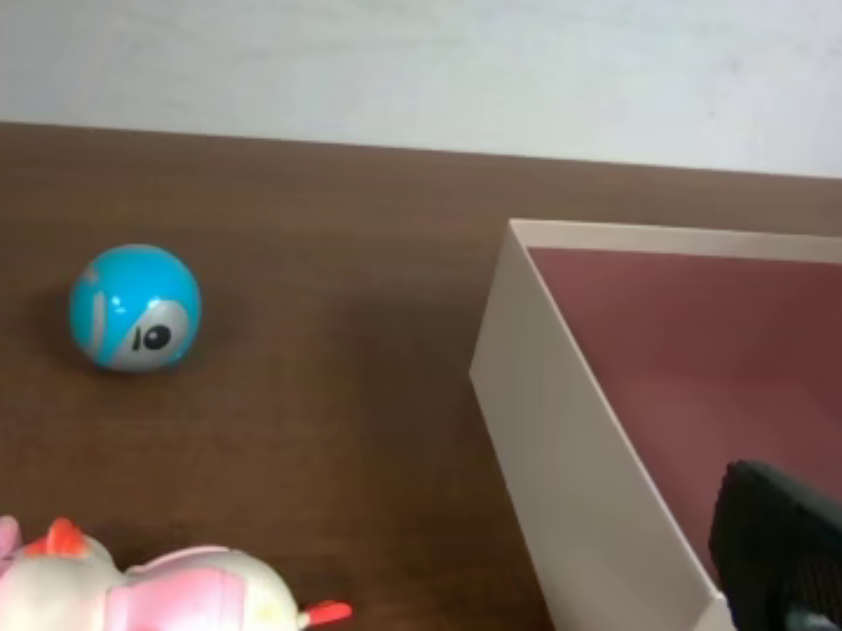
If the robot kept only the left half of the image, would the blue ball still be visible? yes
Pulled directly away from the camera, would the pink-and-white duck toy lead the way ahead of the blue ball? no
If the picture were flipped upside down, would the pink-and-white duck toy be above the blue ball? yes
Reading the image from its top edge downward, does the pink-and-white duck toy come after the blue ball? yes
Which side should I shove the pink-and-white duck toy from, left or right, so it slides out of the frame across the closer side edge? right
Suppose a robot must pull the pink-and-white duck toy, not push it, so it lines up with the image centre. Which side of the pink-and-white duck toy should the gripper hold, right or left? right
